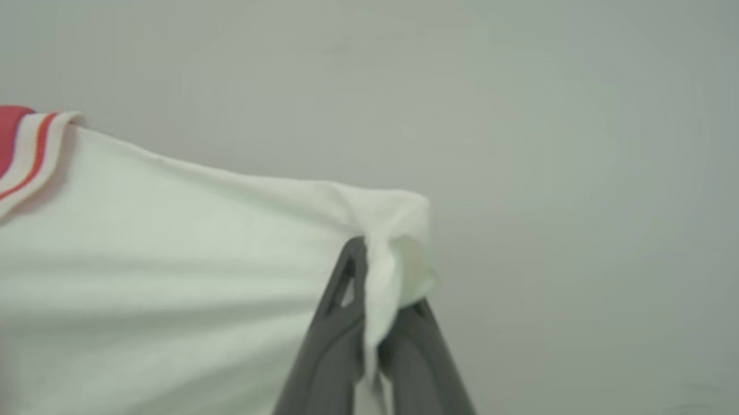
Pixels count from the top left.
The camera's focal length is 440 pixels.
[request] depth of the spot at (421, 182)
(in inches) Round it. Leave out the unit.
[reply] 13
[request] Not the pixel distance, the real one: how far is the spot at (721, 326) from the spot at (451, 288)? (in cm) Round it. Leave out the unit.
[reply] 24
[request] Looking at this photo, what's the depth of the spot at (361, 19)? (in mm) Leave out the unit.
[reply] 296
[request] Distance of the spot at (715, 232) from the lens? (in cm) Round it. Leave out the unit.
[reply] 33
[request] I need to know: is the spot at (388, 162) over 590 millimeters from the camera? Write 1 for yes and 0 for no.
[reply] 0
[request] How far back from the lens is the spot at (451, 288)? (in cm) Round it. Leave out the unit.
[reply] 35
